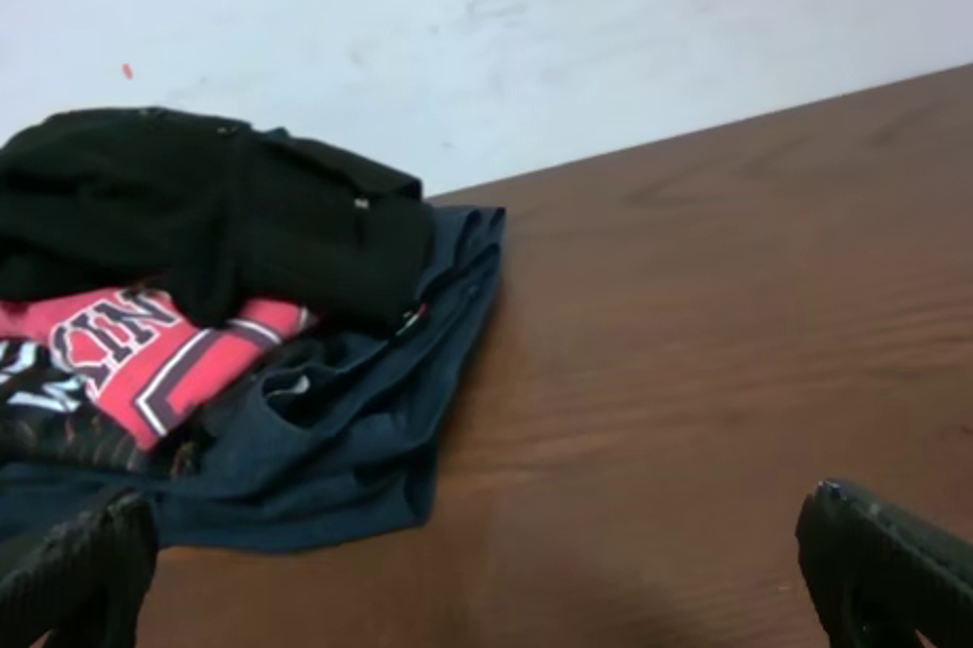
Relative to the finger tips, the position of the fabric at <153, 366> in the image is higher.
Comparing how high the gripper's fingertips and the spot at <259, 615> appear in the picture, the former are higher.
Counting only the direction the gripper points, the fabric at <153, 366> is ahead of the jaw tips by 16.8cm.
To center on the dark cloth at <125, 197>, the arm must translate left.
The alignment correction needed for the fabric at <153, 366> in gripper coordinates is 13.6cm to the left and 8.7cm down.
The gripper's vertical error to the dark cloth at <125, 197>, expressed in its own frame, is 2.7cm down.
